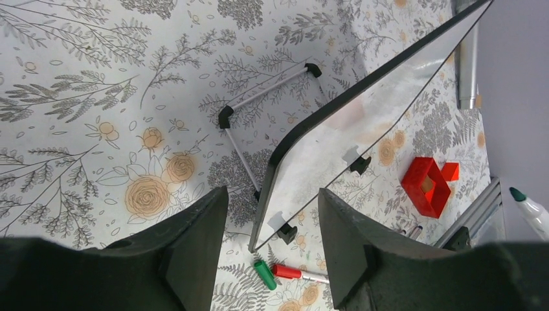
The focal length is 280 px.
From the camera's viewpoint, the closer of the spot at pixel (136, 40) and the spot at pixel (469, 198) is the spot at pixel (136, 40).
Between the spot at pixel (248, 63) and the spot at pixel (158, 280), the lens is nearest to the spot at pixel (158, 280).
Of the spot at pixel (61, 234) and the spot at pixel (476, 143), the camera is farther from the spot at pixel (476, 143).
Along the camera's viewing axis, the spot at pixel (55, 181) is 22.4 centimeters out.
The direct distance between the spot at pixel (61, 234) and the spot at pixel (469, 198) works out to 74.6 centimeters.
